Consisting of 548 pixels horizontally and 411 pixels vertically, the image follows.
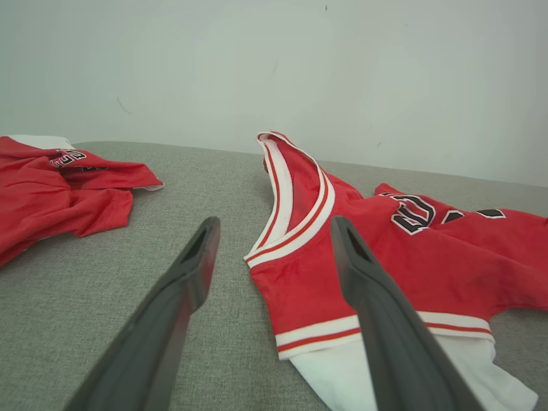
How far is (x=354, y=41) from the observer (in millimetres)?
518

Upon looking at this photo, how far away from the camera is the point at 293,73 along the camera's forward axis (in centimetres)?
54.0

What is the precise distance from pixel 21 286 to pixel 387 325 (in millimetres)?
245

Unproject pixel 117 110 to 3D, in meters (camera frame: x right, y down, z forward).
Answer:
(-0.322, -0.196, 0.558)

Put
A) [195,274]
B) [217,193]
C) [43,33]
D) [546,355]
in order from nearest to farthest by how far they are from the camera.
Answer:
[195,274] → [546,355] → [217,193] → [43,33]

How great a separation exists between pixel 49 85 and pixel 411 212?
0.68m

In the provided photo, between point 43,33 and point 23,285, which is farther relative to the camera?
point 43,33

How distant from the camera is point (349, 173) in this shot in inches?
16.24

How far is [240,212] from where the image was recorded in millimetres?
285

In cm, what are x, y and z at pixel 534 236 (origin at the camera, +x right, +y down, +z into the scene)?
(26.3, 3.1, 27.6)

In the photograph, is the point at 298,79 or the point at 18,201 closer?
the point at 18,201

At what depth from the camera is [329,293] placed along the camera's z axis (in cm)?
20.5

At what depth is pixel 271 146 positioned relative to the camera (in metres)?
0.30

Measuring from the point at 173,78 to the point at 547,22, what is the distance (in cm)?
74.7

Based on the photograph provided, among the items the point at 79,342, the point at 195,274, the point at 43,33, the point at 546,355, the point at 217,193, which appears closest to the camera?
the point at 195,274

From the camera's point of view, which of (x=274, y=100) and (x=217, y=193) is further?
(x=274, y=100)

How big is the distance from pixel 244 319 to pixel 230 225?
0.10 m

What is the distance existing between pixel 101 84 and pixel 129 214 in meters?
0.42

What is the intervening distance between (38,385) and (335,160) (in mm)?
593

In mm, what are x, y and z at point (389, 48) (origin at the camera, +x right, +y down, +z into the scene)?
(221, -303, 526)

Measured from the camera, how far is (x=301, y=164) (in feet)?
0.92

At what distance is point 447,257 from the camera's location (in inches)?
8.52

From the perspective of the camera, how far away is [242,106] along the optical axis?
566mm
